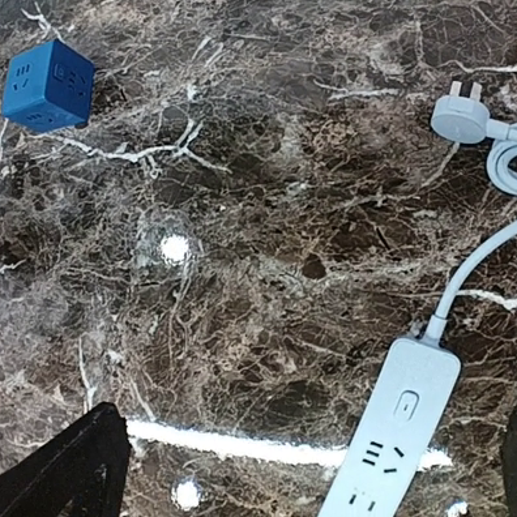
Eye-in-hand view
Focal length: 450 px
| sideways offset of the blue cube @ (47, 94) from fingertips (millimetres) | left by 215 |
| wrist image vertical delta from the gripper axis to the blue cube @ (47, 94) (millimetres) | up by 38 |
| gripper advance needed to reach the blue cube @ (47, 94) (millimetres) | 253 |
